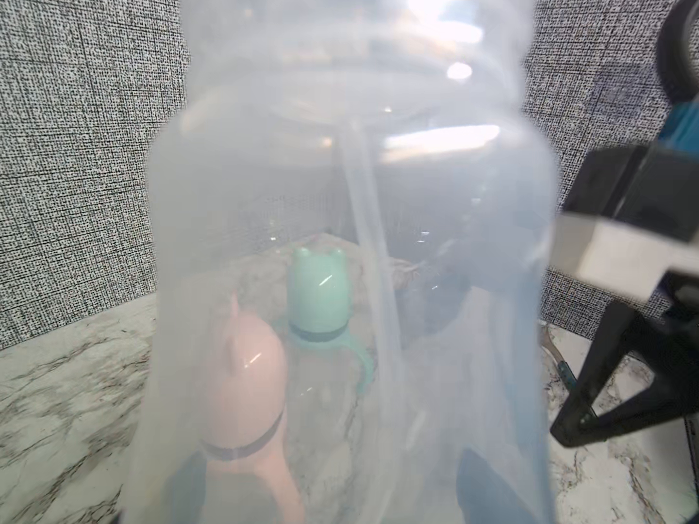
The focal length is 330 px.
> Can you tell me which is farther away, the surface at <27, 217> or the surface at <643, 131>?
the surface at <643, 131>
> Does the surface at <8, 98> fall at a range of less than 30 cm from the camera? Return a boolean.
false
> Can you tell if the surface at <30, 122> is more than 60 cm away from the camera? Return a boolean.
false
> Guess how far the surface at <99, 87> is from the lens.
41.6 cm
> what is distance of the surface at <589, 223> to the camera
12.4 cm
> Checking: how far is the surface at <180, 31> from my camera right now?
46.8 cm
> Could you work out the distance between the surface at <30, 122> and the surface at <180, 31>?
23.1 cm
